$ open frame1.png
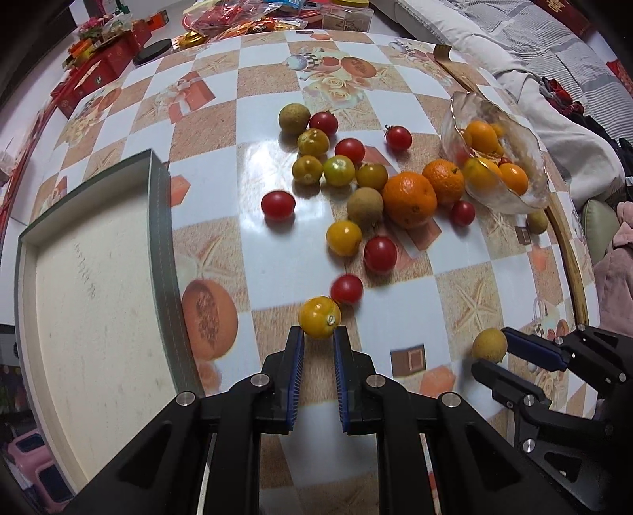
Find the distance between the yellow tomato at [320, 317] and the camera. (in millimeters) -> The yellow tomato at [320, 317] has a depth from the camera of 119 mm.
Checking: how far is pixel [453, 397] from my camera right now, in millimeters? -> Pixel [453, 397] appears at a camera distance of 65 mm.
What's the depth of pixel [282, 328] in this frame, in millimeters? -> Measured from the camera, pixel [282, 328] is 149 mm away.
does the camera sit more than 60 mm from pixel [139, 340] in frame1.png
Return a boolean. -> True
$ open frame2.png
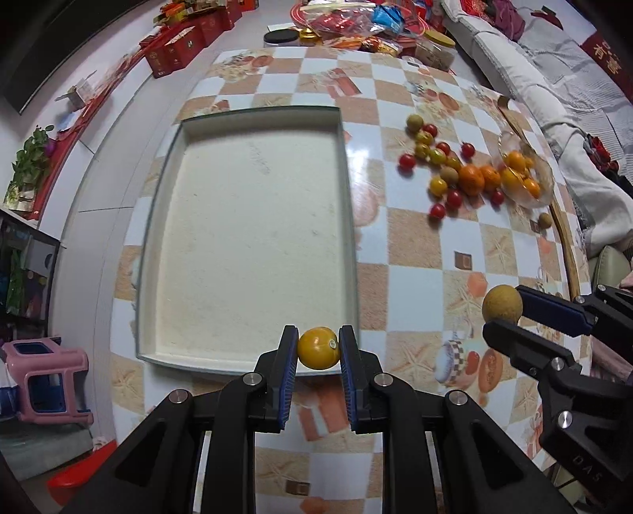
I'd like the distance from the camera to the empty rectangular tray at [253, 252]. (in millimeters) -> Judging by eye, the empty rectangular tray at [253, 252] is 240 mm from the camera.
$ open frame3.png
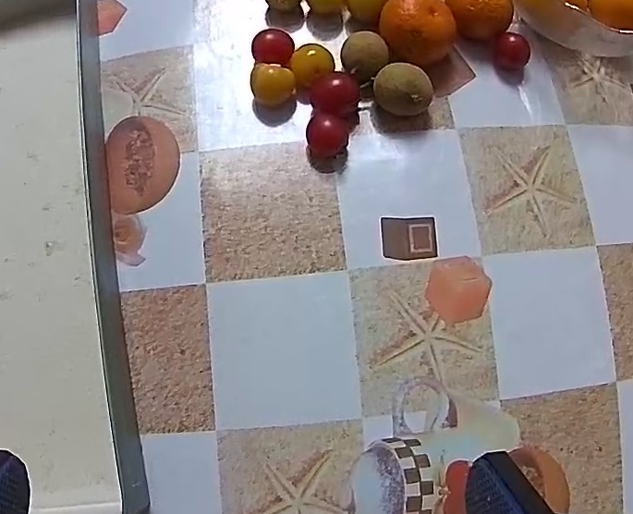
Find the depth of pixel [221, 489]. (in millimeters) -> The depth of pixel [221, 489] is 235 mm.
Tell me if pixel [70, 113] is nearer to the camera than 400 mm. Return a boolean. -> True
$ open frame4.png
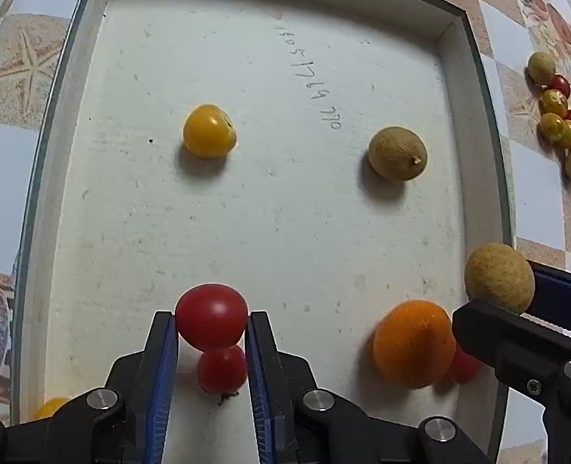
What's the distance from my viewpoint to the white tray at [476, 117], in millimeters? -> The distance from the camera to the white tray at [476, 117] is 205 mm.
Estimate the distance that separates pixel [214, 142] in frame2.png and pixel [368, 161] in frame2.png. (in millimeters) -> The distance of pixel [214, 142] in frame2.png from pixel [368, 161] in frame2.png is about 205 mm.
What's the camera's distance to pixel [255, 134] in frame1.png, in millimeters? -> The picture puts pixel [255, 134] in frame1.png at a depth of 180 mm.
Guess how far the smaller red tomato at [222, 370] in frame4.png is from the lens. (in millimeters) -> The smaller red tomato at [222, 370] in frame4.png appears at a camera distance of 141 mm.
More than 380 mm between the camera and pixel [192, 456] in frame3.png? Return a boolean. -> False
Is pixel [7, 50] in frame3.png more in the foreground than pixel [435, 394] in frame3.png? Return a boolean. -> False
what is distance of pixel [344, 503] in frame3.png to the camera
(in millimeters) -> Pixel [344, 503] in frame3.png appears at a camera distance of 234 mm.
